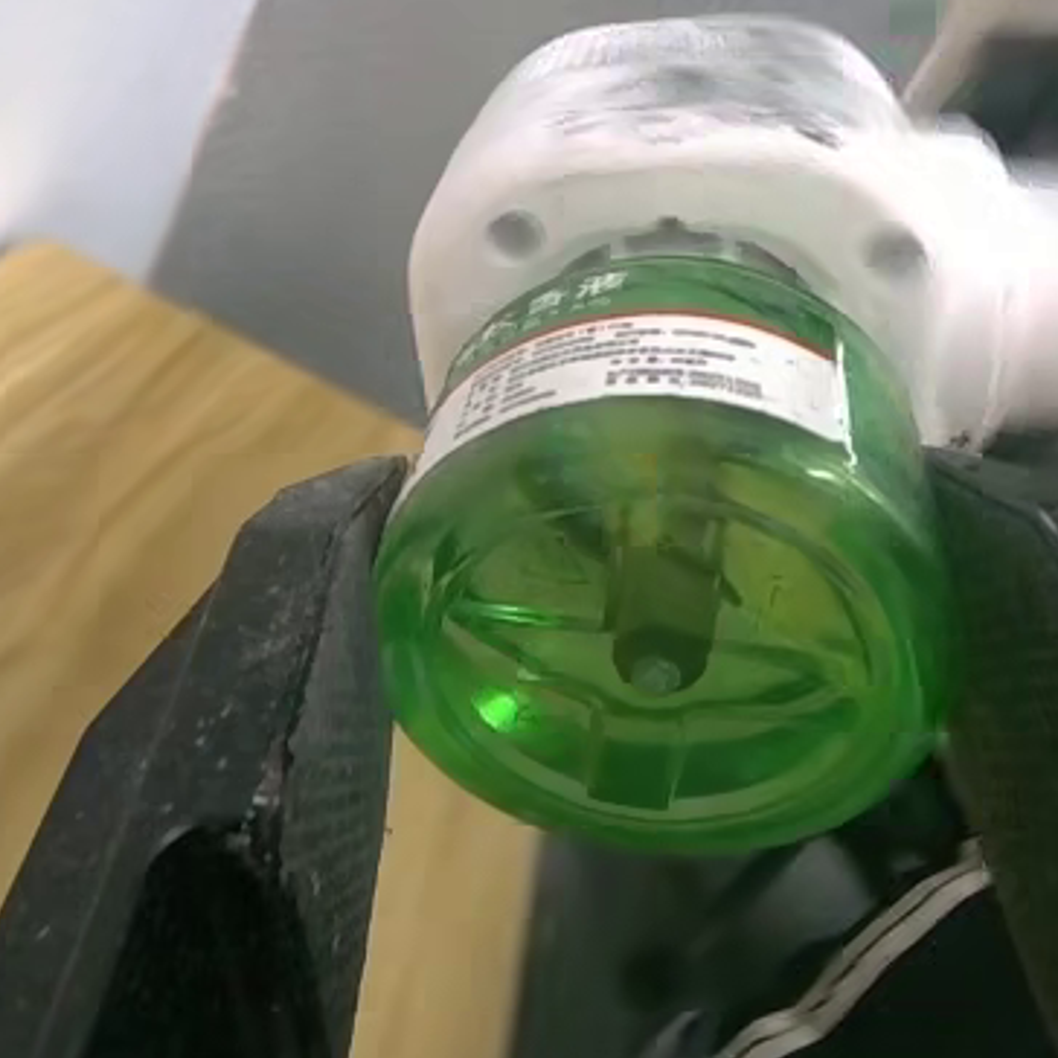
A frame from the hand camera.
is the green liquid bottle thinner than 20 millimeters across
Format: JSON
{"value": false}

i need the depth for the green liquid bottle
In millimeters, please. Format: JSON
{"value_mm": 86}

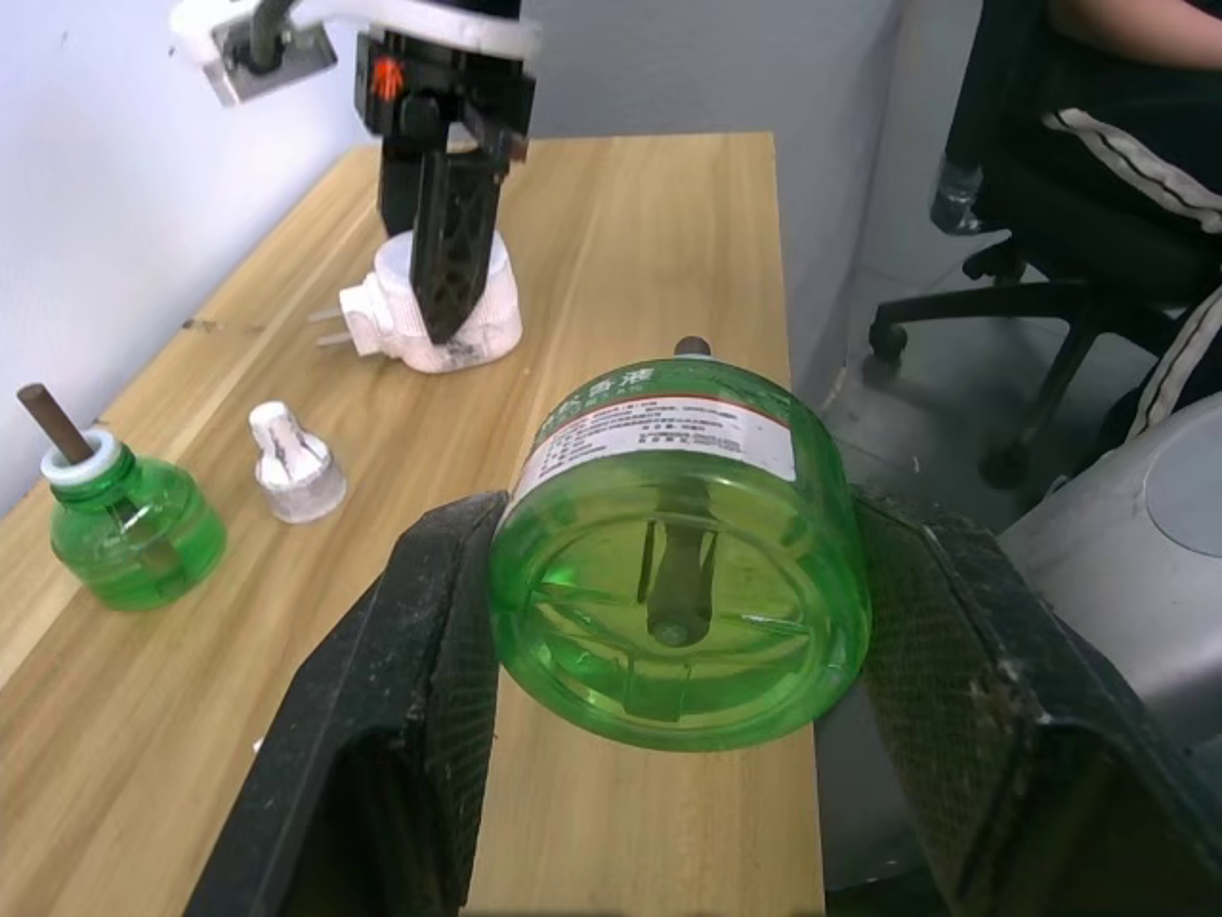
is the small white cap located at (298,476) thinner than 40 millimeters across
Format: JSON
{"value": true}

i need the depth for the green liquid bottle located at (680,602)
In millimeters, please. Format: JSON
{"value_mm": 86}

